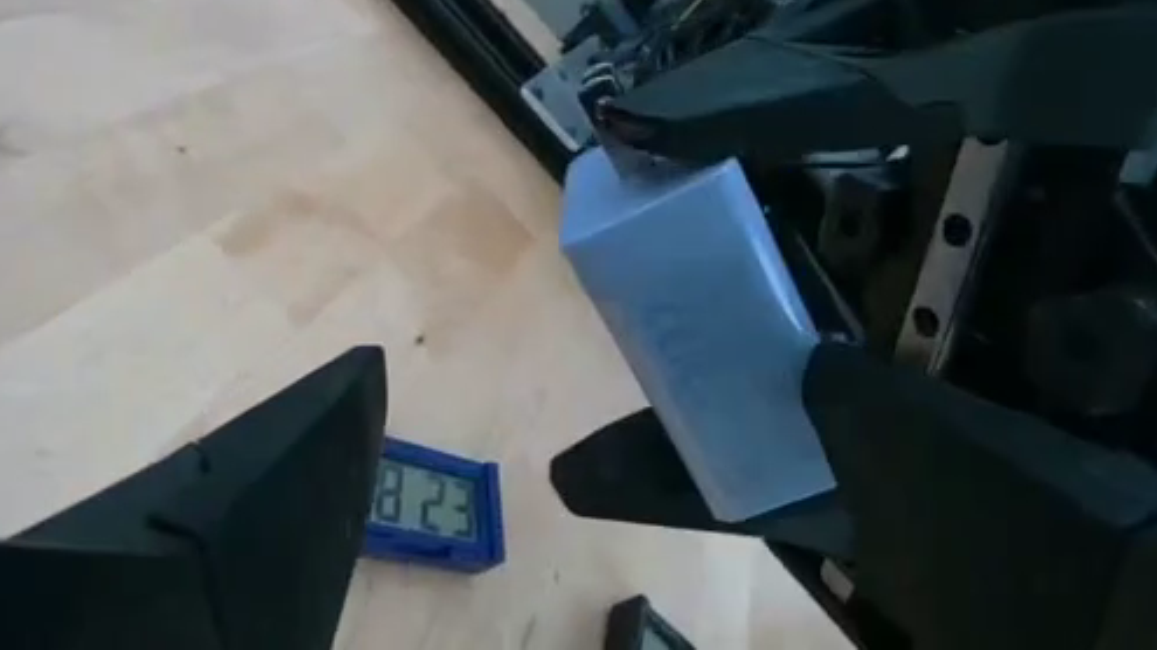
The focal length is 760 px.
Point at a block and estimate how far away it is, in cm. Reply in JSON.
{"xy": [697, 335], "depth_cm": 11.1}
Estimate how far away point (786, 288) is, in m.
0.110
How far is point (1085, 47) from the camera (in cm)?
10.3
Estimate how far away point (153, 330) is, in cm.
22.1
